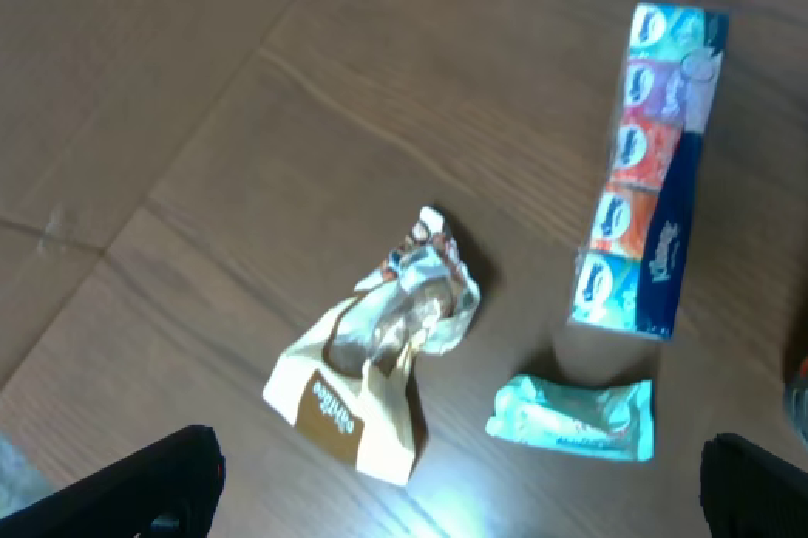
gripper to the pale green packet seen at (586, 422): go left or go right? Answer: right
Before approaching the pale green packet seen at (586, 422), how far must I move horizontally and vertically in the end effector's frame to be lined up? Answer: 9 cm right and 18 cm down
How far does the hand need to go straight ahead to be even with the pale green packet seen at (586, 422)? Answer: 20 cm
